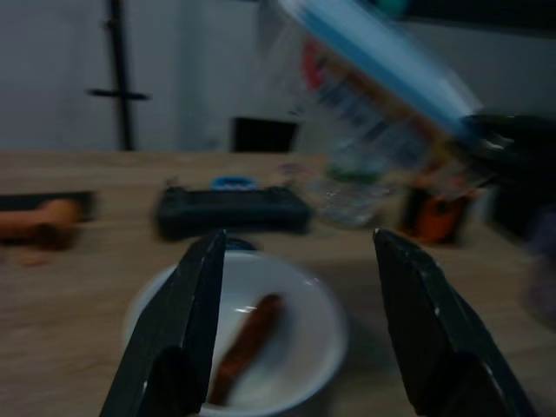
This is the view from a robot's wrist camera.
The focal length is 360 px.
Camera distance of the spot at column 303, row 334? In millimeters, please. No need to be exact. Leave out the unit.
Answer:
283
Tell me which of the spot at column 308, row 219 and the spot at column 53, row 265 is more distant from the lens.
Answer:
spot at column 308, row 219
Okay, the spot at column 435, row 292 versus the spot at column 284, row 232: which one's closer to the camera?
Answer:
spot at column 435, row 292
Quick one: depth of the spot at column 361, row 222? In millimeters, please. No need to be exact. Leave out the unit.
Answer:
489
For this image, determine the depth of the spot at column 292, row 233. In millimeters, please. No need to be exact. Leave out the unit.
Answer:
460
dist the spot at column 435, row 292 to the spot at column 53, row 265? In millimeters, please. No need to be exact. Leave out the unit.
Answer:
374
